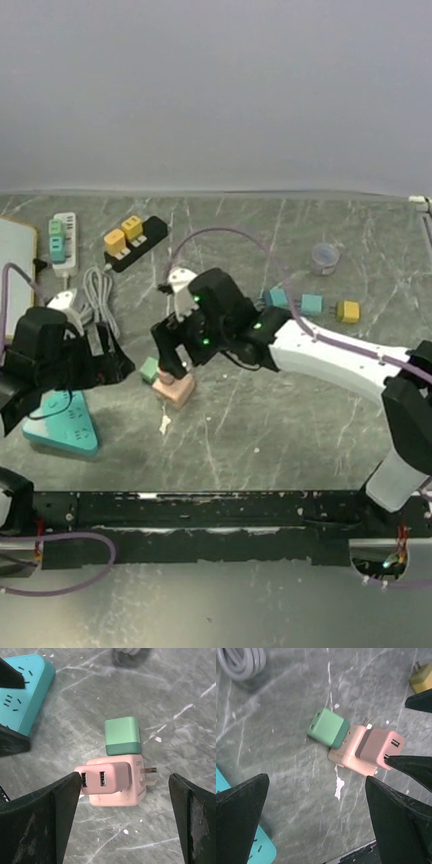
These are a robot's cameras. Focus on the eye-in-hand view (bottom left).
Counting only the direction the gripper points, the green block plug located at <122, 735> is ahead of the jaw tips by 0.074m.
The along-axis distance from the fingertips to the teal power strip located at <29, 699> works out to 0.132m.
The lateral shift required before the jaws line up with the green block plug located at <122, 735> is 0.008m to the left.
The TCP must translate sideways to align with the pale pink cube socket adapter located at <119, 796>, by 0.010m to the left.
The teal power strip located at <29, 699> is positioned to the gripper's left.
